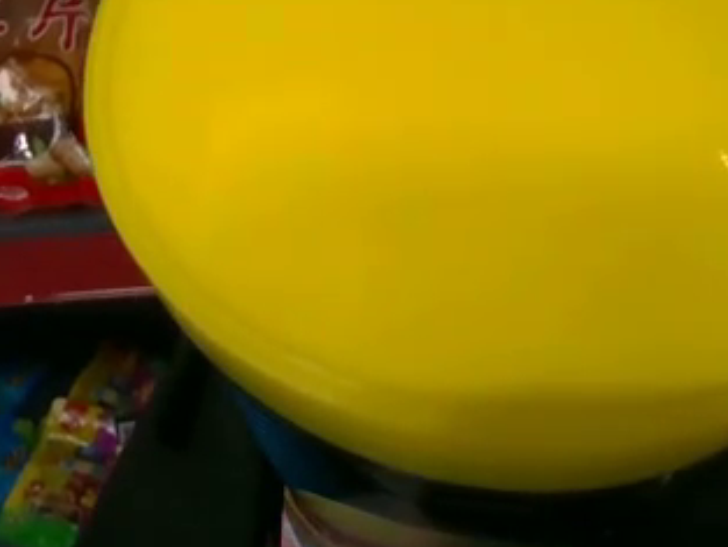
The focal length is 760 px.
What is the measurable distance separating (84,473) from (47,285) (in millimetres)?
398

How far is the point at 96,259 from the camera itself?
1.419 ft

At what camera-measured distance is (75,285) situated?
0.438 m

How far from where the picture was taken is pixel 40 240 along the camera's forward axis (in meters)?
0.438

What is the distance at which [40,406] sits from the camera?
85.3 cm

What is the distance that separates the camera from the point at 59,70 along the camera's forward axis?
458mm

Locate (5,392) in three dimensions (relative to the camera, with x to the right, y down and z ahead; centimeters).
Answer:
(-41.0, 13.5, 86.7)

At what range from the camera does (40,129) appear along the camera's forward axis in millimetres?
448

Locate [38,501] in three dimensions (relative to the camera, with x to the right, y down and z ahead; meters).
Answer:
(-0.323, 0.226, 0.756)

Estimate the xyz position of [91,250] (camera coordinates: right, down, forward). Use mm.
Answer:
(-156, -13, 432)

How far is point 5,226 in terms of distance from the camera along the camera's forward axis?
44.9 cm

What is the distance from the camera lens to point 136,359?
35.02 inches

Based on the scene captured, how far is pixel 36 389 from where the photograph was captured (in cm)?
87.0
